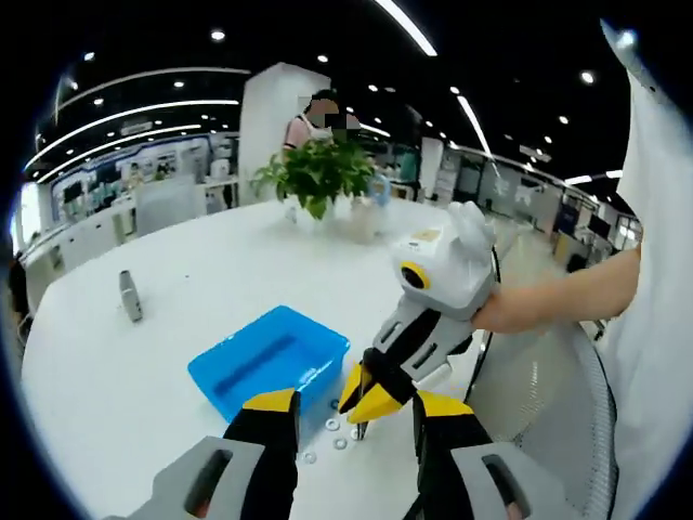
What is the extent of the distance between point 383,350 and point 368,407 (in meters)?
0.055

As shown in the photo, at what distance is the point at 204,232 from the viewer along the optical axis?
2.247 feet

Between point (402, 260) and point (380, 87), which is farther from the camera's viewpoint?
point (380, 87)

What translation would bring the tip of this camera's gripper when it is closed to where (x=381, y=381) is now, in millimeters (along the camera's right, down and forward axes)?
(15, 24, 58)

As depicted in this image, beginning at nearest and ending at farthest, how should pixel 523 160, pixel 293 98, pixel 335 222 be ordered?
pixel 335 222 < pixel 293 98 < pixel 523 160

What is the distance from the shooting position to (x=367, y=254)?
0.641 meters

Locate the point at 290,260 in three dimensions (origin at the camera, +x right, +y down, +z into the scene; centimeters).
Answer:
(-17.1, -5.1, 55.5)

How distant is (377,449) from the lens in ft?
0.643

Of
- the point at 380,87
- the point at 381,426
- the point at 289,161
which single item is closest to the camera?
the point at 381,426

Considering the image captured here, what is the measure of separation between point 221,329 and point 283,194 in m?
0.531

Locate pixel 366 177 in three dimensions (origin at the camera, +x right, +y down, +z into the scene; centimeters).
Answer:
(2.4, -33.0, 67.5)

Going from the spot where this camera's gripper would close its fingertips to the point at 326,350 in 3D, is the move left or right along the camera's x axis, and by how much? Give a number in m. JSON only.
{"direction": "left", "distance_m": 0.047}

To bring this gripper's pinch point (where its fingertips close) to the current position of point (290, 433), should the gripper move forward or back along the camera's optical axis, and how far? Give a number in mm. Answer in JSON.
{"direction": "back", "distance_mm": 48}

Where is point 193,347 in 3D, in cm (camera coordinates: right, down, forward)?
(-25.2, 10.1, 27.1)

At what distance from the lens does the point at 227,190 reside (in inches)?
127.08

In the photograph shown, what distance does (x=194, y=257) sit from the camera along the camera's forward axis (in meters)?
0.516

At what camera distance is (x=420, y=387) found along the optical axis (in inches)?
6.37

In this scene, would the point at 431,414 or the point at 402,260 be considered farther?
the point at 402,260

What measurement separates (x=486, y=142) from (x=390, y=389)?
524.0 cm

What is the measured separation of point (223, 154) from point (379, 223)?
457.3 centimetres

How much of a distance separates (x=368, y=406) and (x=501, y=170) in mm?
5217

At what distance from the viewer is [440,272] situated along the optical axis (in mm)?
153

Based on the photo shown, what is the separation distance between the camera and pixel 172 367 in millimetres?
228

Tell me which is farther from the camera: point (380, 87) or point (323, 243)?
point (380, 87)

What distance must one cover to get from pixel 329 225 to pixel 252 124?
3037mm

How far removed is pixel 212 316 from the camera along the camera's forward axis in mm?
338

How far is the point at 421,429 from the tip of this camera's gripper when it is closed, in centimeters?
4.5
